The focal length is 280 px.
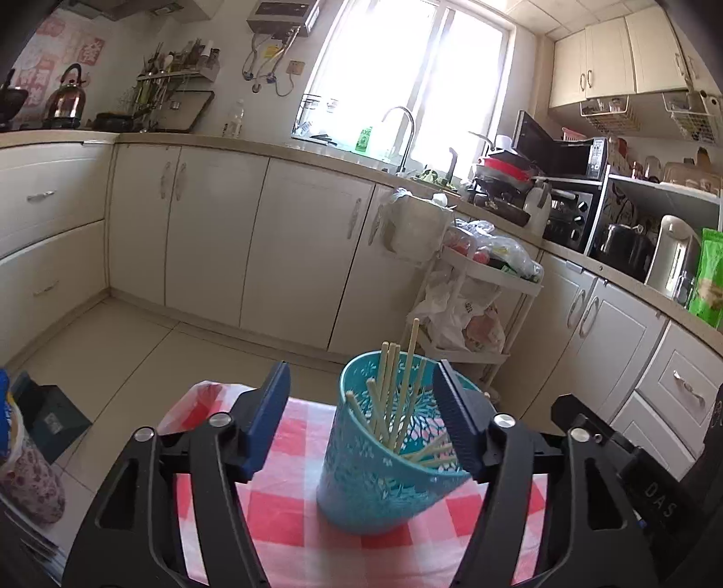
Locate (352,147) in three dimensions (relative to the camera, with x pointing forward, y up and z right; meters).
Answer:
(1.332, 0.776, -0.040)

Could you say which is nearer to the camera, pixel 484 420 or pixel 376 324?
pixel 484 420

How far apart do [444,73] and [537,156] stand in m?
0.750

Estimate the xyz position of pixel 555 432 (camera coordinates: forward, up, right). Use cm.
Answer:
(69.0, -47.2, 66.7)

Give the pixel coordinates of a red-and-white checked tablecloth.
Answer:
[294,533]

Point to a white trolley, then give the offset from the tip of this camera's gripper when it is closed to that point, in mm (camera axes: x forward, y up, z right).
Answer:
(478, 289), offset (664, 49, 362)

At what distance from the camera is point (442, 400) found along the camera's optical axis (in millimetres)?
107

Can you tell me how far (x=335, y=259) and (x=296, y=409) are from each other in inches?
26.93

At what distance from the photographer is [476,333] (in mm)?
970

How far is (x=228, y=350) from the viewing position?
3.307 ft

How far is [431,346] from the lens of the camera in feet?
2.675

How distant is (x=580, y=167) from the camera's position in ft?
3.224

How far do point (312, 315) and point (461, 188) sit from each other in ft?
3.561

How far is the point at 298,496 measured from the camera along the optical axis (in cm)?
22.4

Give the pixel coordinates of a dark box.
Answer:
(49, 415)

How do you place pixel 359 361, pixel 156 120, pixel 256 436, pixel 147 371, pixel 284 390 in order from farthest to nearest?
1. pixel 156 120
2. pixel 147 371
3. pixel 359 361
4. pixel 284 390
5. pixel 256 436

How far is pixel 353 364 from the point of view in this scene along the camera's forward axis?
211 millimetres

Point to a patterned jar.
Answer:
(26, 470)

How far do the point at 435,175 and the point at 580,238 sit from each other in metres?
0.702

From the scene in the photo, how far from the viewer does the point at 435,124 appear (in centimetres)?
135.2

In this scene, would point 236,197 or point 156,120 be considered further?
point 156,120

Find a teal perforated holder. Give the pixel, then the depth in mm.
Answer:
(375, 488), 154 mm
